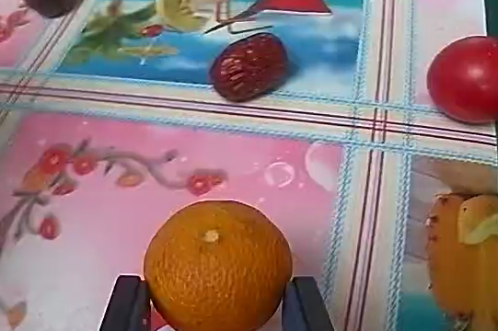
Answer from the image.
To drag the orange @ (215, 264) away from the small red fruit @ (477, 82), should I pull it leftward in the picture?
Yes.

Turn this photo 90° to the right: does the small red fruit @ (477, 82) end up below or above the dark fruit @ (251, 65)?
Below.

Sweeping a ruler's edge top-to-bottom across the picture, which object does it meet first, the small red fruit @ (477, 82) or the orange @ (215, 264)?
The small red fruit.

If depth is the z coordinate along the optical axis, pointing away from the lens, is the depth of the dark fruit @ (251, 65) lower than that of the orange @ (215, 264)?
No.

